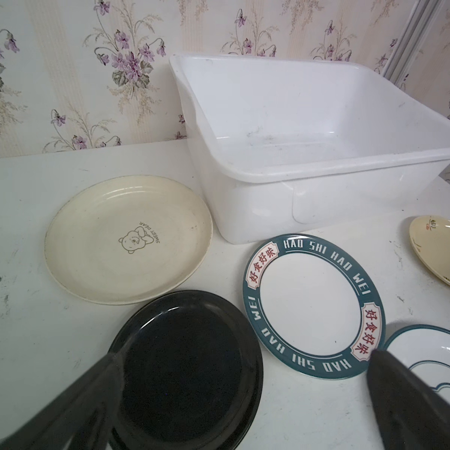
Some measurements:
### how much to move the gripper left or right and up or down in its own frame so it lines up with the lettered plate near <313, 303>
right 0.088 metres / down 0.146 metres

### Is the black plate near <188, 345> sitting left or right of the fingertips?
left

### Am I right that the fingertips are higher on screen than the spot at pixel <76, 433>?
yes

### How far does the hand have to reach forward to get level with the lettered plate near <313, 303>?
0.183 metres

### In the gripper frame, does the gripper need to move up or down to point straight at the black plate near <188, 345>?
down

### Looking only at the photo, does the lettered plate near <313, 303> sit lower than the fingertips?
no

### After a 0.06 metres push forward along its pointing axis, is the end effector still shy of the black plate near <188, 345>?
yes

